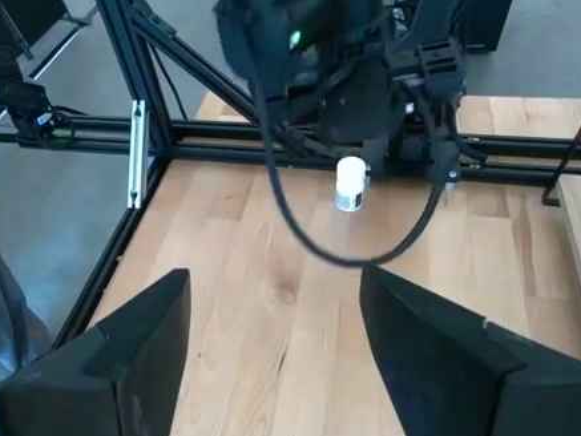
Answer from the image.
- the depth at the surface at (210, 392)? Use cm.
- I'd say 43.3 centimeters.
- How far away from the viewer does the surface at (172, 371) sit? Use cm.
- Around 8.1 centimeters.
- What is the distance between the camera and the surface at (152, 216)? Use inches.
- Estimated at 23.5 inches.
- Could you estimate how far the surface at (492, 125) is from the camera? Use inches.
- The depth is 26.4 inches.
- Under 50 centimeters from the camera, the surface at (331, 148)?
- No
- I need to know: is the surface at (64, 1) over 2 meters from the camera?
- Yes
